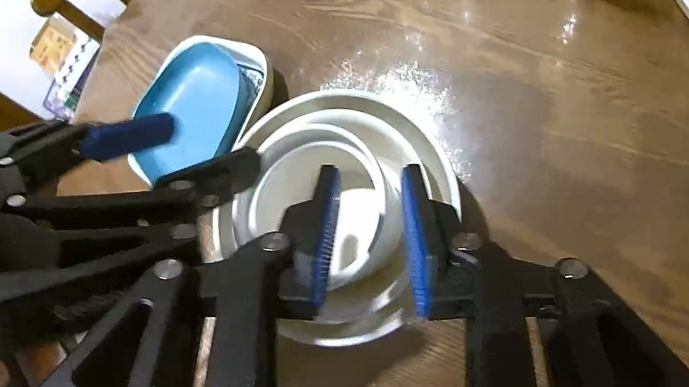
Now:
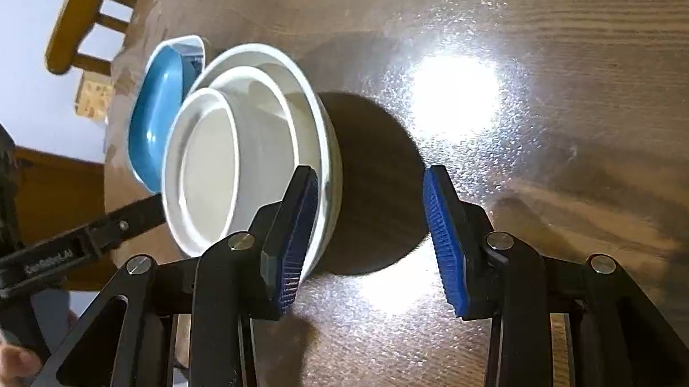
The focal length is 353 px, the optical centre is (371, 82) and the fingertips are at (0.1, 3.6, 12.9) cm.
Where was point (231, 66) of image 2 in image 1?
[340, 104]
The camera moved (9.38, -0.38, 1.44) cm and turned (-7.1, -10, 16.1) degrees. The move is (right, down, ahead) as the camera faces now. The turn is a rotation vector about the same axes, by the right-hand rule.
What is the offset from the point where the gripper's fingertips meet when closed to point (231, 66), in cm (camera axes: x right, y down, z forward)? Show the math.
Match in image 1: (340, 104)
Lens distortion: small
With the camera's turn undone = (340, 104) rotated by (7.1, 10, -16.1) degrees = (402, 60)
Disparity in x = 402 - 231 = 171 px
Pixels from centre = 402 - 371 = 31 px
Depth = (focal length × move right - pixels from centre × move ahead) / disparity = (353 × 9.38 - 31 × 1.44) / 171 = (3311.14 - 44.64) / 171 = 3266.5 / 171 = 19.1 cm
Right of the camera ≈ -8.0 cm
Down from the camera ≈ -0.9 cm
Offset = (right, down, depth) - fingertips = (-8.0, -0.9, 19.1) - (0.1, 3.6, 12.9) = (-8.1, -4.5, 6.2) cm
Would the fingertips close on that exact spot? no
